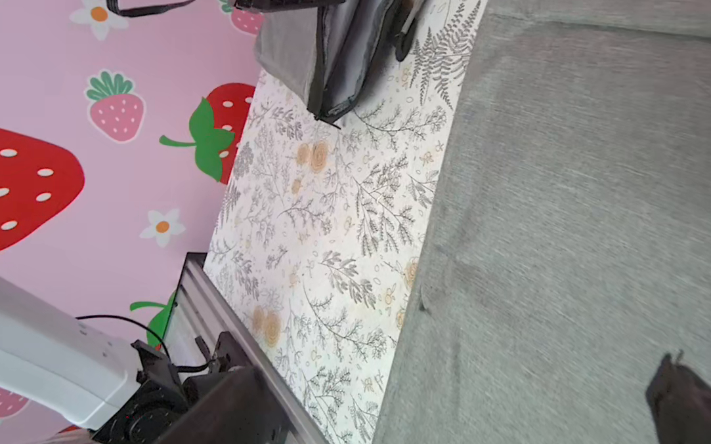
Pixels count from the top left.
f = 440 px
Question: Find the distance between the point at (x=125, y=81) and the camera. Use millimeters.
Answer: 725 mm

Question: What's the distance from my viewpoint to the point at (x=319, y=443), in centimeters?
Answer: 49.4 cm

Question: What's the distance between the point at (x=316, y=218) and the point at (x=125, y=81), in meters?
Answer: 0.392 m

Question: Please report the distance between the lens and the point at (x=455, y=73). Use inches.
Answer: 15.3 in

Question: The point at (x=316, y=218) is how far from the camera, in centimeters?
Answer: 54.6 cm

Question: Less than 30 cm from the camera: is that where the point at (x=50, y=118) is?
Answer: No

